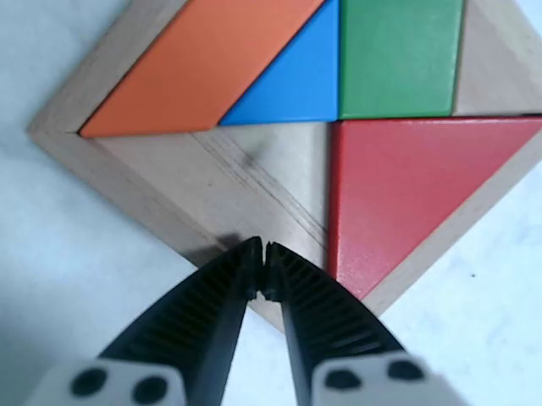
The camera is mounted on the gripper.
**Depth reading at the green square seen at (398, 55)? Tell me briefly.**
5.0 inches from the camera.

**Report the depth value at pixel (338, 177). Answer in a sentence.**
Its depth is about 5.3 inches.

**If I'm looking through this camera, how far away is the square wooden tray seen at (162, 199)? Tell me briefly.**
5.1 inches.

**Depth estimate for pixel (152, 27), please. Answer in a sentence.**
Its depth is about 4.4 inches.

